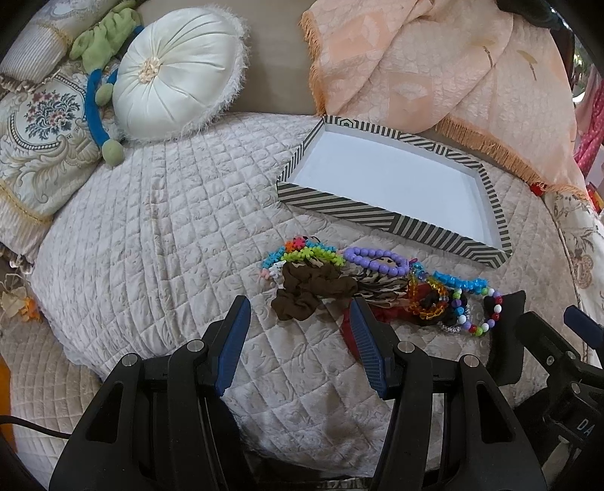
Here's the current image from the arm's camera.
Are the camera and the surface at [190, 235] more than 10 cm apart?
yes

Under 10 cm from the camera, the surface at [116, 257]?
no

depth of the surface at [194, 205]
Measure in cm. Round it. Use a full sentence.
The scene depth at the surface at [194, 205] is 30 cm.

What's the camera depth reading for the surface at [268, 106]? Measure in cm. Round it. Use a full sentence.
In this image, the depth of the surface at [268, 106] is roughly 52 cm.

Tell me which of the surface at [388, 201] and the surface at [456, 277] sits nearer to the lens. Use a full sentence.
Measured from the camera, the closer of the surface at [388, 201] and the surface at [456, 277] is the surface at [456, 277].

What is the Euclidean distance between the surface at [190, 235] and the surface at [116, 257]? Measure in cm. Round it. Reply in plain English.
Straight-line distance, the surface at [190, 235] to the surface at [116, 257]: 12 cm.

